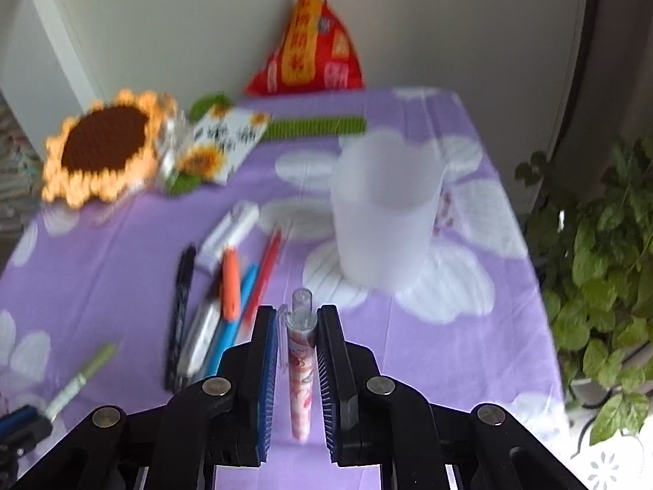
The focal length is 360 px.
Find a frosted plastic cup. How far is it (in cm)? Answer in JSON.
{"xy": [385, 179], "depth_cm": 24.9}
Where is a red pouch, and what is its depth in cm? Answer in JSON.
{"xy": [316, 57], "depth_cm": 49.9}
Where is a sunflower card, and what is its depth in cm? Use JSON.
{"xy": [228, 134], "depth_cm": 40.3}
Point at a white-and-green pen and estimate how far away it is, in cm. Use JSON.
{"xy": [107, 350], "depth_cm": 26.9}
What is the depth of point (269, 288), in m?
0.292
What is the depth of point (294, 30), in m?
0.514
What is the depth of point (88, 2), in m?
0.545
